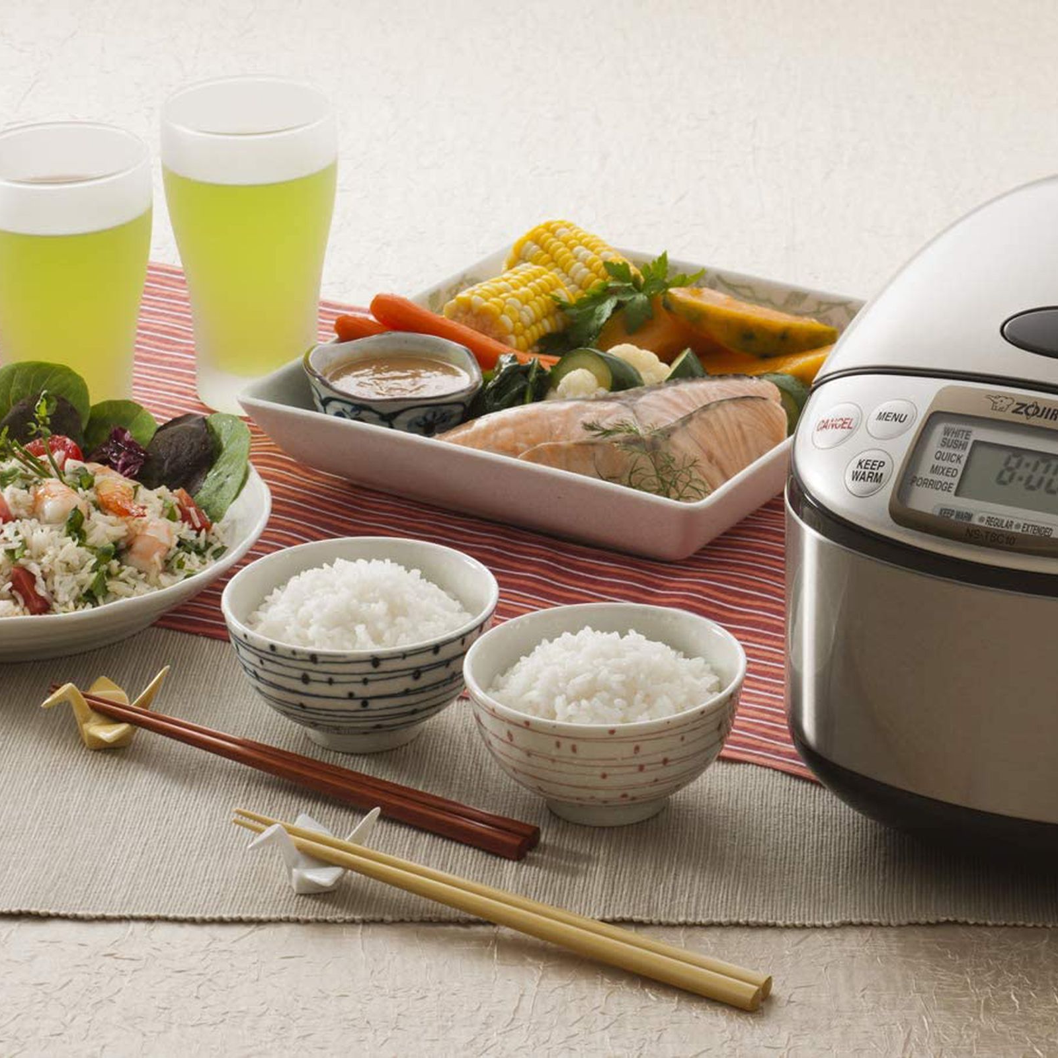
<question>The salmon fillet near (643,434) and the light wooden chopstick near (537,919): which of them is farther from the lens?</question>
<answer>In this photo, of the salmon fillet near (643,434) and the light wooden chopstick near (537,919), the more distant one is the salmon fillet.</answer>
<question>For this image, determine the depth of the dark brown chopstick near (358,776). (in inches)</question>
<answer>The dark brown chopstick near (358,776) lies at roughly 42.6 in from the camera.</answer>
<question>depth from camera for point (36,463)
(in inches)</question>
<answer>Along the camera's viewing axis, point (36,463) is 47.6 in out.</answer>
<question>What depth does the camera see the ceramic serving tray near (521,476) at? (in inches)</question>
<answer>The ceramic serving tray near (521,476) appears at a camera distance of 50.6 in.</answer>
